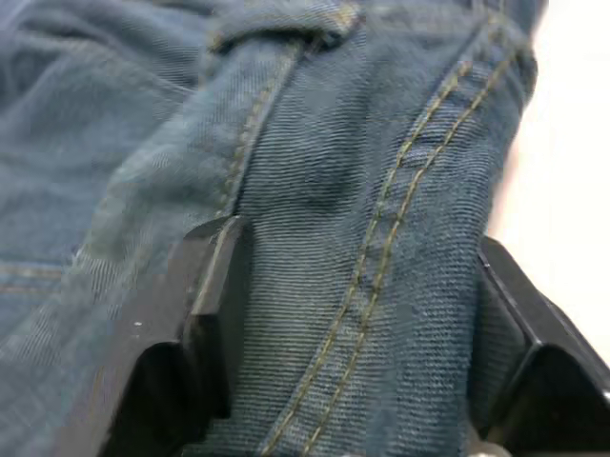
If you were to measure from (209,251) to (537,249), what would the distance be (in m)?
0.084

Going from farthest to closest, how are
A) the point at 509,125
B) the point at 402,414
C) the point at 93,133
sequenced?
the point at 93,133
the point at 509,125
the point at 402,414

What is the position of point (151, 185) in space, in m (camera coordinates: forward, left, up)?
(0.098, 0.040, 0.012)

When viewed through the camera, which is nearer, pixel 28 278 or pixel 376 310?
pixel 376 310

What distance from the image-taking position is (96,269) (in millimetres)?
92

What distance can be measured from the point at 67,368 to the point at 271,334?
0.046 meters

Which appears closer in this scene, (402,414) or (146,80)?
(402,414)

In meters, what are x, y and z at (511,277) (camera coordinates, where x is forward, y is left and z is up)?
(0.066, -0.037, -0.009)

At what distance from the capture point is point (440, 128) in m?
0.083

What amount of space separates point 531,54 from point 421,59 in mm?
31

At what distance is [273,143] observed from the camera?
9.6cm

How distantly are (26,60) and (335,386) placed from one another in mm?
164

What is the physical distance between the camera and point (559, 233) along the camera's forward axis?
9.9 cm

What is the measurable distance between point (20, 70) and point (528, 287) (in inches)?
7.23

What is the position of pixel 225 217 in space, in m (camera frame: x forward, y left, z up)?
(0.089, 0.019, 0.003)

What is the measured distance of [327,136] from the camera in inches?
3.62

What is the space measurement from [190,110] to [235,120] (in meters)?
0.017

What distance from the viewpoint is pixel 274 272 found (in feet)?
0.299

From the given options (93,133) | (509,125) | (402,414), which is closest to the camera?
(402,414)

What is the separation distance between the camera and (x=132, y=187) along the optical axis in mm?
98

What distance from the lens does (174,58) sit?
132mm

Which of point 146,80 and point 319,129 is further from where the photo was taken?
point 146,80

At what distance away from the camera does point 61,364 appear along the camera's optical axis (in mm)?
83
